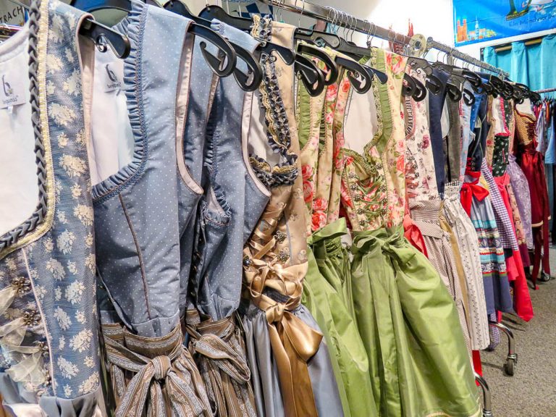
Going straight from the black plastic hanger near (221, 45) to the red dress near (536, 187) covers 8.5 ft.
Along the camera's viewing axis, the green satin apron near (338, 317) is 4.0 ft out.
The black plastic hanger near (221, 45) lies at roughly 3.0 ft from the camera.
